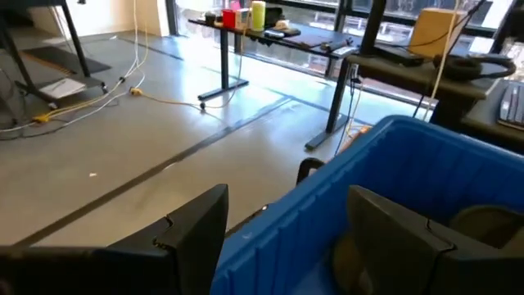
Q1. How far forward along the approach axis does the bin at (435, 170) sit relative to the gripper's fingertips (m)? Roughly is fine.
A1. approximately 0.31m

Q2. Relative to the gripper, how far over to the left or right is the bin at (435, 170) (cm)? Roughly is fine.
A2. 28cm right

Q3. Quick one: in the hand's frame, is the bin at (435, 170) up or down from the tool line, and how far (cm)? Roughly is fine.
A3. 13cm down

